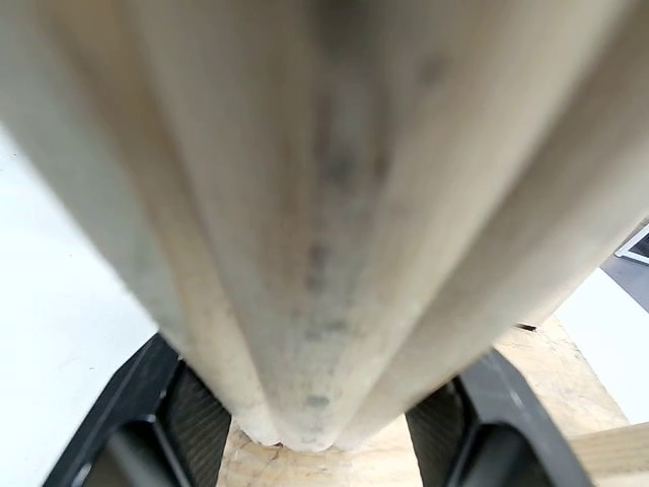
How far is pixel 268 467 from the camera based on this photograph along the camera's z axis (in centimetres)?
9.3

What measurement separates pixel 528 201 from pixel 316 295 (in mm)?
28

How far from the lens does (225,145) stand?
3.2 centimetres

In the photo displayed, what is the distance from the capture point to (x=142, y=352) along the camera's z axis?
0.210 ft

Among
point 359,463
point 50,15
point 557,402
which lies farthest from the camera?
point 557,402

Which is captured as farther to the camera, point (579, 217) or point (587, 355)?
point (587, 355)

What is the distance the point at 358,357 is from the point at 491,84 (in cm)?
4.2

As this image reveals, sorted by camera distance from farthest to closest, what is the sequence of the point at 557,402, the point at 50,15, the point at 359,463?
1. the point at 557,402
2. the point at 359,463
3. the point at 50,15

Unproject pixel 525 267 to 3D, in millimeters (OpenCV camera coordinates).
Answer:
(27, 1, 40)

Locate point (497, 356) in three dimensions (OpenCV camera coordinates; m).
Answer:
(0.036, 0.019, 0.063)

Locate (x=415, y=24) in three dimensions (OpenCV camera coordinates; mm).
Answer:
(8, -21, 28)

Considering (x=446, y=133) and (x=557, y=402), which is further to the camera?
(x=557, y=402)

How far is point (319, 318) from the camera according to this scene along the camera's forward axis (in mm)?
46

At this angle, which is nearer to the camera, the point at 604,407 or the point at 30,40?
the point at 30,40

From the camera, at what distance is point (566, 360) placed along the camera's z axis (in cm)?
16.9

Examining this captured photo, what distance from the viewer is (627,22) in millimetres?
26

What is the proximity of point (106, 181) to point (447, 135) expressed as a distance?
0.125ft

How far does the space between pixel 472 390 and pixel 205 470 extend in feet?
0.194

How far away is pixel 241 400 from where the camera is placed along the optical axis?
66mm

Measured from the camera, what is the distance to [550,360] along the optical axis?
0.167 meters

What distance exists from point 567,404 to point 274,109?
194mm

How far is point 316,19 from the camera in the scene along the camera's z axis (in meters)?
0.027
